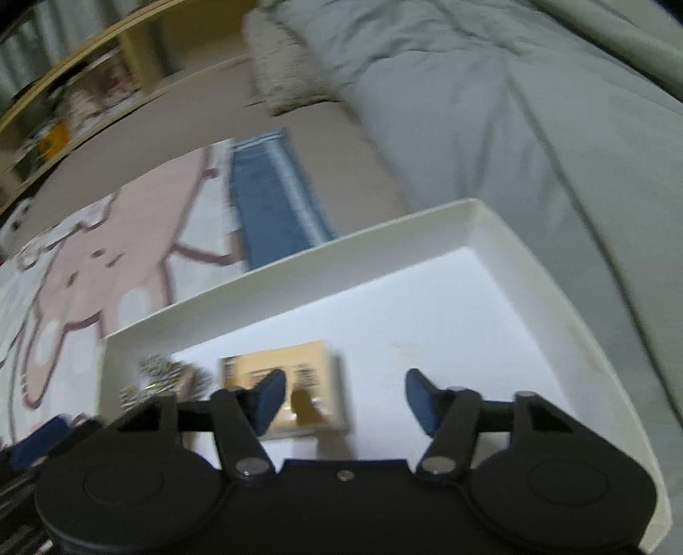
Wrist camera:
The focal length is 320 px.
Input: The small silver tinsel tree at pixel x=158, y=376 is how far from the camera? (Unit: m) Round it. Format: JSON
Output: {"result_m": 0.19}
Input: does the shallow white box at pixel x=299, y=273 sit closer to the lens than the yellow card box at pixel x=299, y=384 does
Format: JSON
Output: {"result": false}
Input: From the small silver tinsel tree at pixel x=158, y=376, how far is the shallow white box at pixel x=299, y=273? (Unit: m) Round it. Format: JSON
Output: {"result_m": 0.13}
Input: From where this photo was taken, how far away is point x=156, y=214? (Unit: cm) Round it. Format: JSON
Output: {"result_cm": 33}
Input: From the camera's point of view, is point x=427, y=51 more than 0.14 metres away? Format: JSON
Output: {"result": true}
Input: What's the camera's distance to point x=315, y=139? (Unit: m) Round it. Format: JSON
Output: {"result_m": 0.42}
